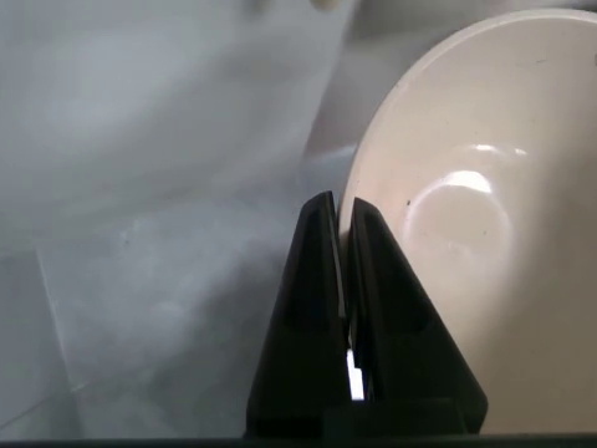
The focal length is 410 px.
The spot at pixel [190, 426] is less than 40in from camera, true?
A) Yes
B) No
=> A) Yes
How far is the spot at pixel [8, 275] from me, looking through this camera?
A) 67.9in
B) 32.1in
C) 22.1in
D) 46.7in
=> C) 22.1in
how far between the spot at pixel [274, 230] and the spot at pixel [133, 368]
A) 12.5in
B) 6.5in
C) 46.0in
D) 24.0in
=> A) 12.5in
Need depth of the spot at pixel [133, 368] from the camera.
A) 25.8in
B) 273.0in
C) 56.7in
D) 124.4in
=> A) 25.8in
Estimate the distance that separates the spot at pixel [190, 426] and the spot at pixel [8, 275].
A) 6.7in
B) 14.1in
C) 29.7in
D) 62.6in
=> B) 14.1in
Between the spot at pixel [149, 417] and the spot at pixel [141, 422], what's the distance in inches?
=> 0.6in
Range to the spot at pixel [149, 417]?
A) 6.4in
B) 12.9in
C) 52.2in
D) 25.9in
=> D) 25.9in
